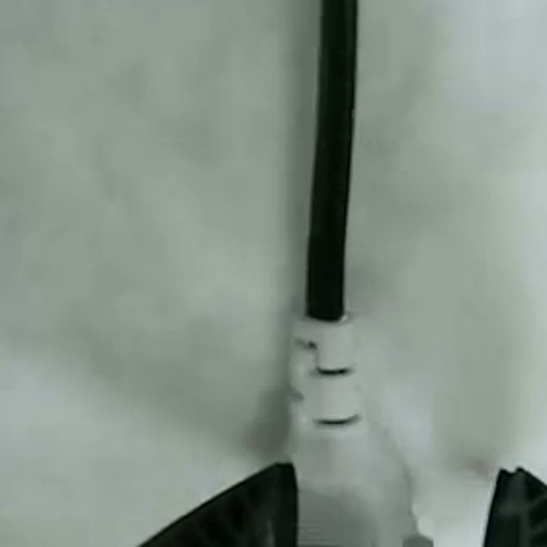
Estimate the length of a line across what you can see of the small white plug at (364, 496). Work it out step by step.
Physical span: about 1.6 cm
Endpoints: (298, 501), (412, 493)
Span in pixels = sqrt((412 - 298)^2 + (501 - 493)^2) = 114 px
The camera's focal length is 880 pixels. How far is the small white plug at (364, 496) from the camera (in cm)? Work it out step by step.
Distance from the camera = focal length * physical span / span in pixels = 880 * 1.6 / 114 = 12.4 cm
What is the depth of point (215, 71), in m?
0.101
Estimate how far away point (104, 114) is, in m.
0.104
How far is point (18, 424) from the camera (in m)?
0.124
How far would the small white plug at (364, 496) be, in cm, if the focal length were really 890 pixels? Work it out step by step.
Distance from the camera = focal length * physical span / span in pixels = 890 * 1.6 / 114 = 12.5 cm
